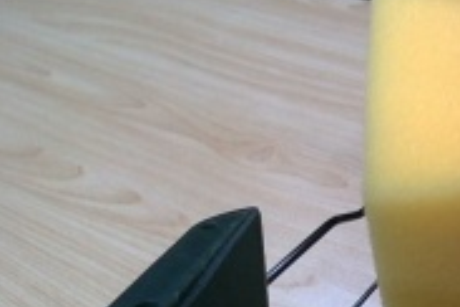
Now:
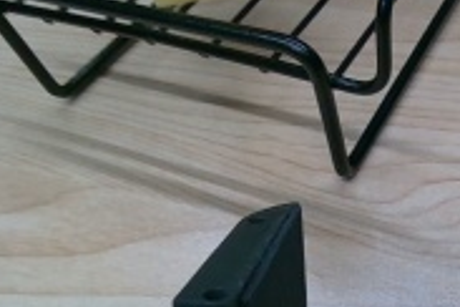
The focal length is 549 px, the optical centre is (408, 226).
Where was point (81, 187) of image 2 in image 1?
out of view
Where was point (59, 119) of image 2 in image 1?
out of view
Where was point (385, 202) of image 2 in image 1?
out of view
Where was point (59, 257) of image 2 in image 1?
out of view
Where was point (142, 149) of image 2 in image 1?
out of view
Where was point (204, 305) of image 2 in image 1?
on the gripper
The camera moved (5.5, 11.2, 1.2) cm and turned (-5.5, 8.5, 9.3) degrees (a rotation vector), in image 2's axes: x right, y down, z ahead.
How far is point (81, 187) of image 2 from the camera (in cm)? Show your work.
Match in image 1: out of view, so can't triangulate
Estimated depth ≈ 16.0 cm
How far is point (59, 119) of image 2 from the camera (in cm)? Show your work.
Match in image 1: out of view, so can't triangulate
Estimated depth ≈ 17.9 cm
